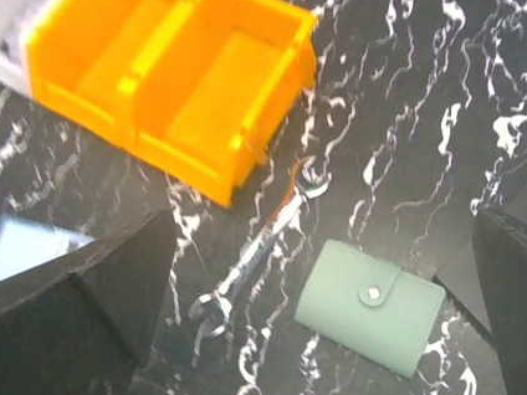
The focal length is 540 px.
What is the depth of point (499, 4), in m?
0.542
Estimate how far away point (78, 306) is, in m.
0.092
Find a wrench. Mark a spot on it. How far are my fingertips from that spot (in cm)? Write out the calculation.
Where the fingertips would meet: pixel (301, 214), depth ≈ 14.9 cm
Wrench: pixel (308, 179), depth ≈ 50.1 cm
Ahead = object depth - fingertip depth = 50.1 - 14.9 = 35.2 cm
Right of the fingertips ≈ -1.2 cm
Down from the fingertips ≈ 0.9 cm
Distance = √(ahead² + right² + down²) = √(35.2² + (-1.2)² + 0.9²) = 35.2 cm
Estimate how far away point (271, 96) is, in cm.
46.3
